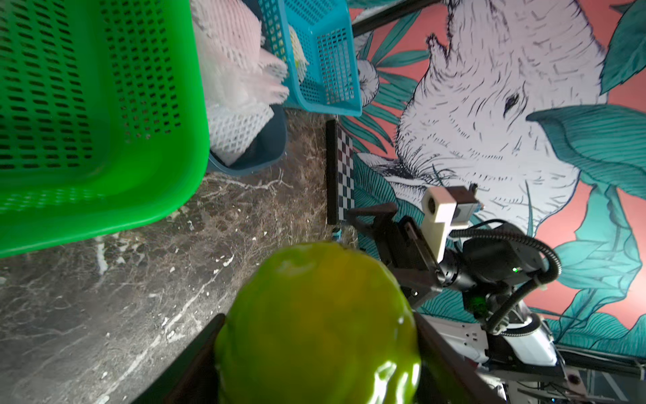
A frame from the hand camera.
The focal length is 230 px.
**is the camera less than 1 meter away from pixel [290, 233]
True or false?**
True

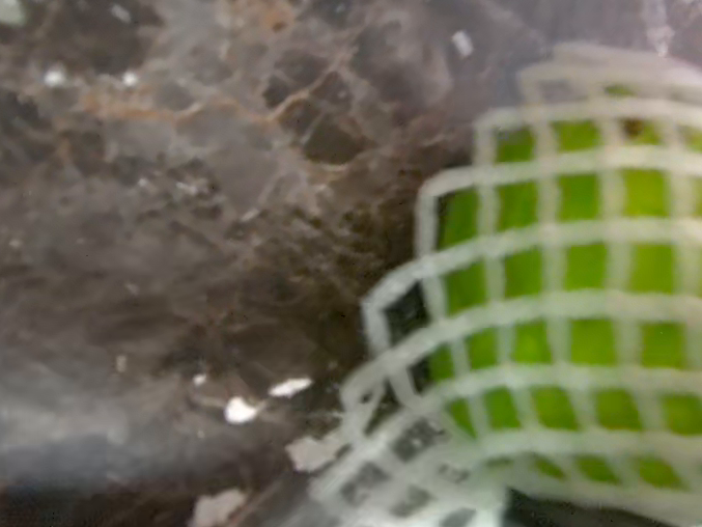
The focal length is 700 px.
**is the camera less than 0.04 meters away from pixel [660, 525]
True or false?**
False

